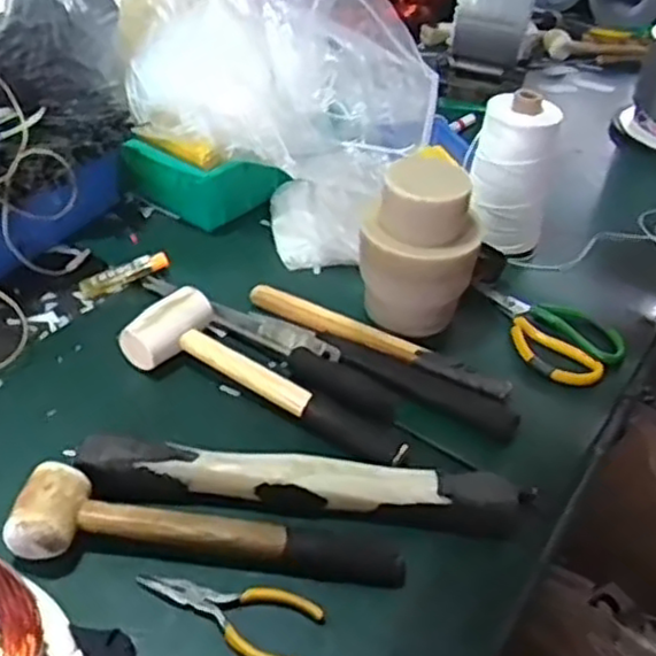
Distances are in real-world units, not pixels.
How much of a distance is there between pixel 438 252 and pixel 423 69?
0.26m

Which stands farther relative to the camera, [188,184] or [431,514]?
[188,184]

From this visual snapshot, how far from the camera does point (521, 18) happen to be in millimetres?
1247

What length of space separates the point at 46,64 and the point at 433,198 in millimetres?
430

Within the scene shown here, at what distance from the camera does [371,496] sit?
58.4 cm

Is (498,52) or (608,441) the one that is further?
(498,52)

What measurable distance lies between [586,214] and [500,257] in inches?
8.33

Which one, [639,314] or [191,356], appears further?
[639,314]

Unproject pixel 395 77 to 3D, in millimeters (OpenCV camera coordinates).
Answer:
(76, -280, 877)

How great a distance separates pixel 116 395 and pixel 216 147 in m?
0.30

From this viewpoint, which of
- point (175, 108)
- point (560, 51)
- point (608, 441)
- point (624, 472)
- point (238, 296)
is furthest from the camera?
point (560, 51)

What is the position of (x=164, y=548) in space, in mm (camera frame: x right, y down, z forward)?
(-111, 151, 551)

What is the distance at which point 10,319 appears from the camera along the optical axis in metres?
0.75

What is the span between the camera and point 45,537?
524mm

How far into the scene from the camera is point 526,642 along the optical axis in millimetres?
910

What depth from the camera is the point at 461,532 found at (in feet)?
1.91

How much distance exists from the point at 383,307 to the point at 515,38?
0.73m

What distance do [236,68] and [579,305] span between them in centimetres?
46.3

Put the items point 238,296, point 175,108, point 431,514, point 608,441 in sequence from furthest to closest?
point 175,108, point 238,296, point 608,441, point 431,514

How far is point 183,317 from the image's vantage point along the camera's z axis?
2.279 feet

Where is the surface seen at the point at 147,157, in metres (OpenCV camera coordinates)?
(-0.197, -0.186, 0.870)

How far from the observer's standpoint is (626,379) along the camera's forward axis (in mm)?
752

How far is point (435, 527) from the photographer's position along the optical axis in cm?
58.1
